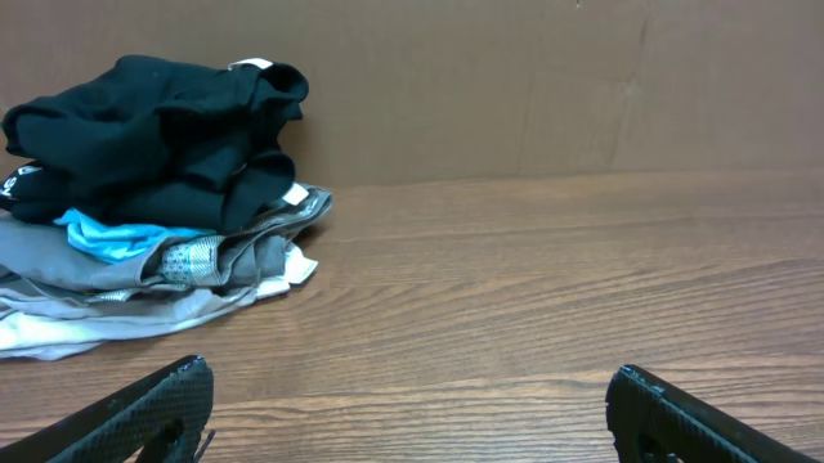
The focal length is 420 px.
**Is the black garment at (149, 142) positioned less than 120 millimeters from the arm's fingertips? Write 1 for yes and 0 for no.**
0

